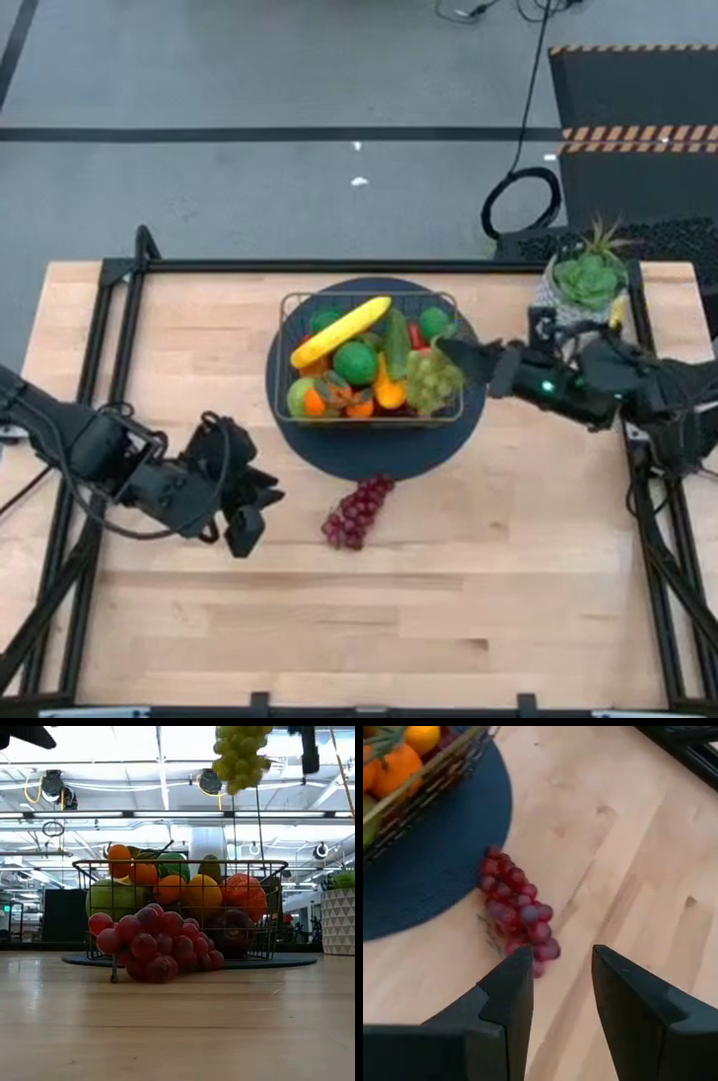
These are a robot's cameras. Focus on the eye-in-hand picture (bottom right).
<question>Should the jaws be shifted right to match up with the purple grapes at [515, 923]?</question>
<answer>No</answer>
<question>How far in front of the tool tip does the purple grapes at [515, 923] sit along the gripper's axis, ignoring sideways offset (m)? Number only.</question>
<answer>0.166</answer>
